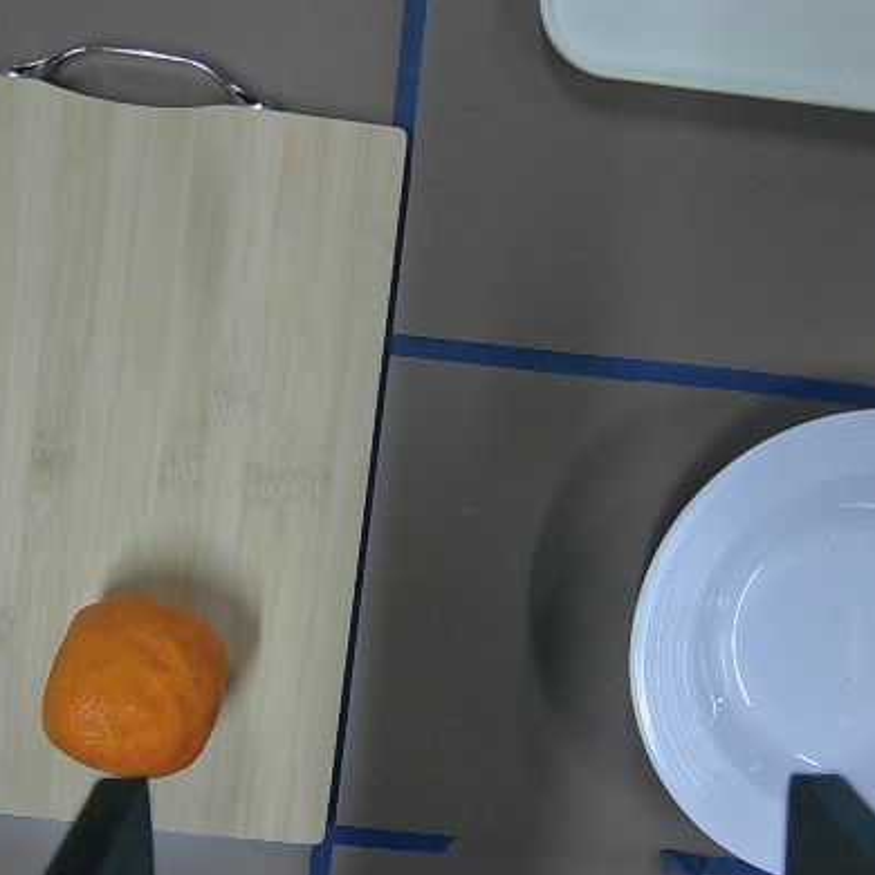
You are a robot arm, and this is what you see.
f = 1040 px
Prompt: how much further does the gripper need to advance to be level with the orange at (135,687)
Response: approximately 24.7cm

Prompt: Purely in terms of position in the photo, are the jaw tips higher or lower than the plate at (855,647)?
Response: lower

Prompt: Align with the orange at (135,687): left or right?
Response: left

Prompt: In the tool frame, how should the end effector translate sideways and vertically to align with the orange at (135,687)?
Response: 11.1cm left; 7.3cm down

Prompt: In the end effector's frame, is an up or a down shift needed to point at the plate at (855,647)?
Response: down

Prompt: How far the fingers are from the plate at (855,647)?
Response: approximately 40.6cm

